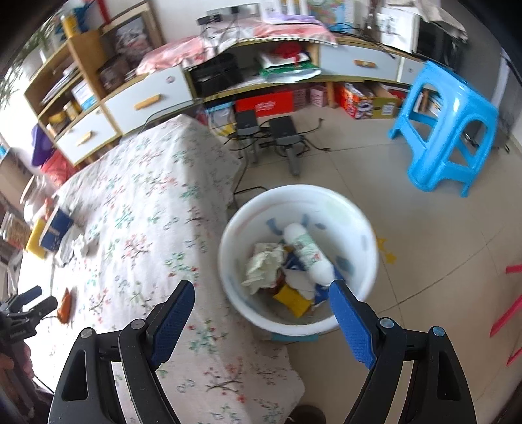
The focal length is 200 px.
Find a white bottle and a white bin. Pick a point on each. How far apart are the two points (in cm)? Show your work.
White bottle: pixel (309, 253), depth ~ 29.2 cm
White bin: pixel (369, 228), depth ~ 21.5 cm
Gap across the image ~ 6.8 cm
Depth gap = 29.2 - 21.5 = 7.7 cm
Distance = sqrt(gap across the image**2 + depth gap**2) = sqrt(6.8**2 + 7.7**2) = 10.3 cm
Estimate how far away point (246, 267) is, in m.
0.254
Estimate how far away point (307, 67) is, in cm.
61.6
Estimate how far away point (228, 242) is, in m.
0.248
